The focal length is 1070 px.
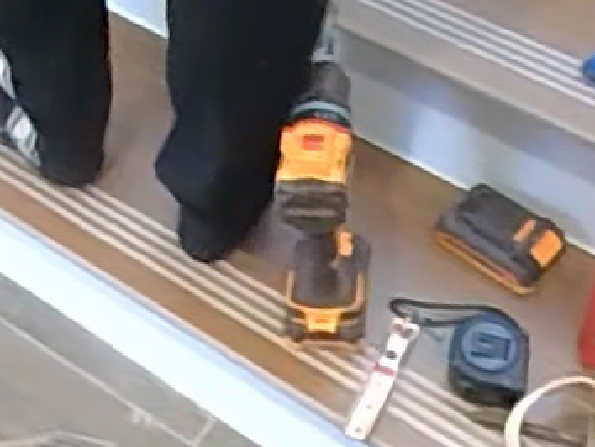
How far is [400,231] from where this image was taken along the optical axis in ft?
3.557

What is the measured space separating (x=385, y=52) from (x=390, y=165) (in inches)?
6.05

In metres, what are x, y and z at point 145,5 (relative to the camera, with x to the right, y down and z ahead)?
(-0.172, -0.249, 1.240)

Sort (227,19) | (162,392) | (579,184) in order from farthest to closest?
(162,392) → (579,184) → (227,19)

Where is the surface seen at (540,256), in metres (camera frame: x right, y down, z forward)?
(0.232, 0.032, 1.011)

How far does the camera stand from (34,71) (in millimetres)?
1038

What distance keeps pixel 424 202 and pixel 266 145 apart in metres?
0.287

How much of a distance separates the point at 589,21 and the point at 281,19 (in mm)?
358

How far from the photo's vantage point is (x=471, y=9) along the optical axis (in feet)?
3.430

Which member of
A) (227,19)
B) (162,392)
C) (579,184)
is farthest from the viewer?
(162,392)

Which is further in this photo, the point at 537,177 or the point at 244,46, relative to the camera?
the point at 537,177

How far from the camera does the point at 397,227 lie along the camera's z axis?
1.096 meters

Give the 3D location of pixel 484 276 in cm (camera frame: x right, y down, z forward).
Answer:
(18.3, 5.2, 103.6)

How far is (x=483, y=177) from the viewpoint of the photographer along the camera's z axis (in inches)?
42.49

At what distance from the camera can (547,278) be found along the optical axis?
1011 mm

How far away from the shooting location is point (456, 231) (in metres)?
1.041

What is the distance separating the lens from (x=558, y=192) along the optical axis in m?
1.034

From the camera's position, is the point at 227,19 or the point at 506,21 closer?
the point at 227,19

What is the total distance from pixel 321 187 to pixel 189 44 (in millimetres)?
157

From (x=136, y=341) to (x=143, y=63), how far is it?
318 mm

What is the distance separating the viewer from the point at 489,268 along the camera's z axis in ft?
3.389

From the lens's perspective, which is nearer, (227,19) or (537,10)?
(227,19)

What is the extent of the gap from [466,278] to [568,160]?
0.154m
